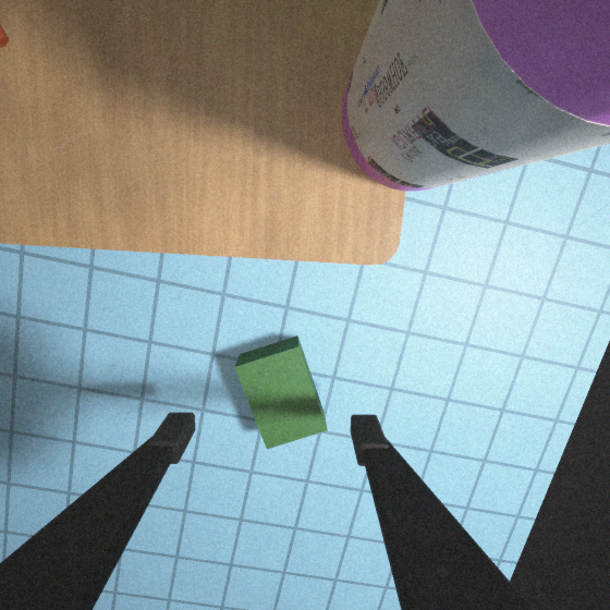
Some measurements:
Tell me the distance from the camera to the block at (281, 392). Answer in a sentence.
The camera depth at the block at (281, 392) is 15.4 centimeters.
If you measured from the camera, would pixel (557, 512) or pixel (171, 397) be closer? Answer in a sentence.
Of pixel (557, 512) and pixel (171, 397), the one in front from the camera's view is pixel (171, 397).
From this vantage point, how far off is pixel (460, 422)? Answer in a sentence.
The camera is separated from pixel (460, 422) by 17.7 centimeters.
